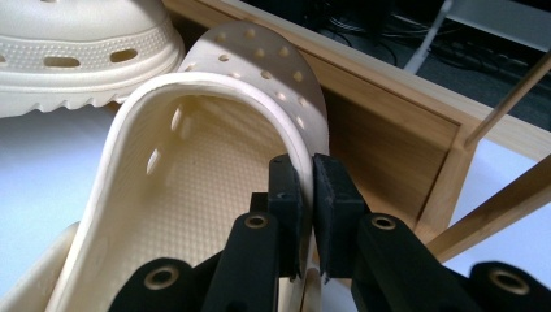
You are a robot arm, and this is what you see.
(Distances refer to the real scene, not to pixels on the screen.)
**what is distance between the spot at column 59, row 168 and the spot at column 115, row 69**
9.2 cm.

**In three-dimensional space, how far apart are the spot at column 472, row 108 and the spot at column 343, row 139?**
19.0 cm.

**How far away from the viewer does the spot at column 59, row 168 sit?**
22.4 cm.

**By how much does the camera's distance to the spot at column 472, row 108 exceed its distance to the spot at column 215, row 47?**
16.2 cm.

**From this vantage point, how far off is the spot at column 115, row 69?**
21.1 cm.

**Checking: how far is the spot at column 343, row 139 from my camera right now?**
26.1 cm.

